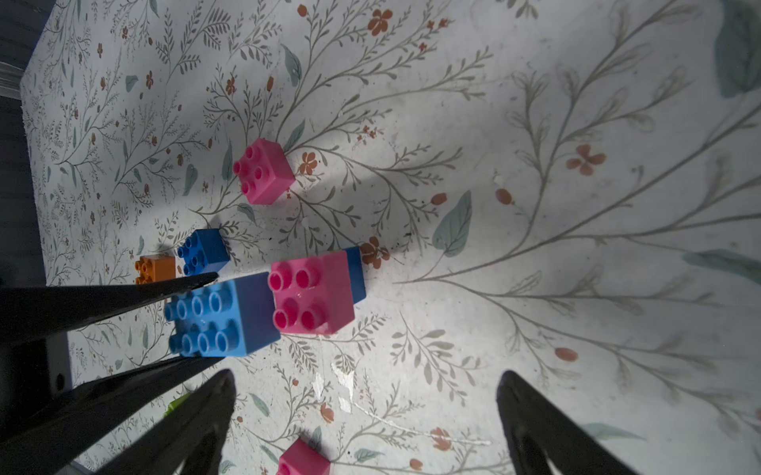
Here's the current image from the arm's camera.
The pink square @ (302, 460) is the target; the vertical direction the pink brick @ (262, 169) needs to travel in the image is down.
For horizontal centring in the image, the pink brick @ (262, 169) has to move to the right.
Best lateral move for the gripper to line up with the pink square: left.
